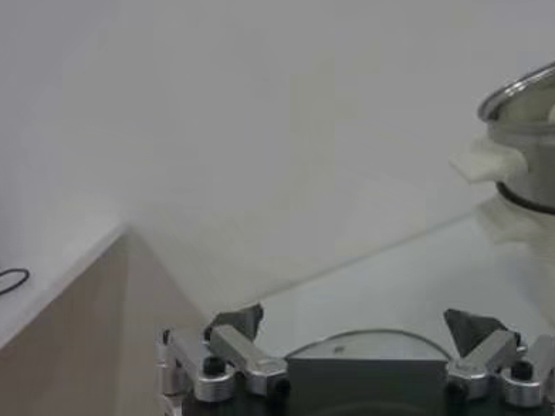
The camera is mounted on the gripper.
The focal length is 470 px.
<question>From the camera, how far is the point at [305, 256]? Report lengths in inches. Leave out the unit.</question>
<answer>30.0</answer>
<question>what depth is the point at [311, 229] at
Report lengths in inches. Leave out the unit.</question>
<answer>29.5</answer>
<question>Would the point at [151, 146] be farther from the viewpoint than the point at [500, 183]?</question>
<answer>yes</answer>
